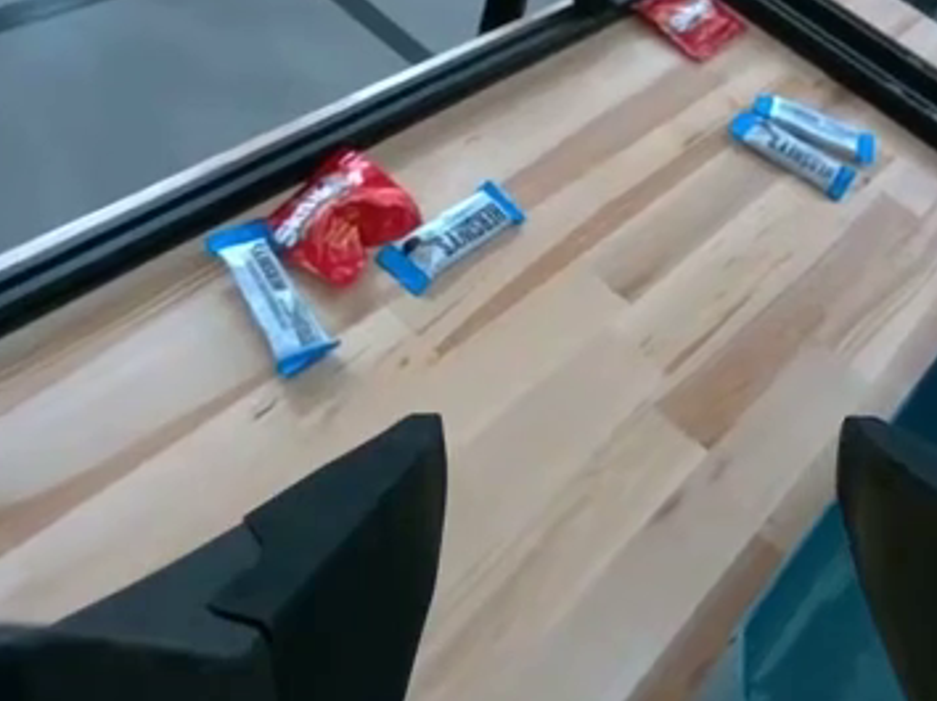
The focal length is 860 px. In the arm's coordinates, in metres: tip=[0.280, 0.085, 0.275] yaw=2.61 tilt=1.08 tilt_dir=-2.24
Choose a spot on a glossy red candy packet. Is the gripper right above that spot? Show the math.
Glossy red candy packet: at (348, 212)
Spot straight below the gripper: below the picture
Error right in the picture ≈ -0.078 m
Error up in the picture ≈ 0.294 m
Picture right, in the arm's axes = (cos(yaw), sin(yaw)) = (cos(2.61), sin(2.61)) = (-0.862, 0.507)
Picture up, in the arm's axes = (-sin(yaw), cos(yaw)) = (-0.507, -0.862)
Move = error right × picture right + error up × picture up = -0.078 × (-0.862, 0.507) + 0.294 × (-0.507, -0.862) = (-0.082, -0.293) m
New position = tip + move = (0.280, 0.085) + (-0.082, -0.293) = (0.198, -0.208) m
Distance to move = √((-0.082)² + (-0.293)²) = 0.304 m
Lined up (within 0.02 m)? 0.304 ≥ 0.02, so no
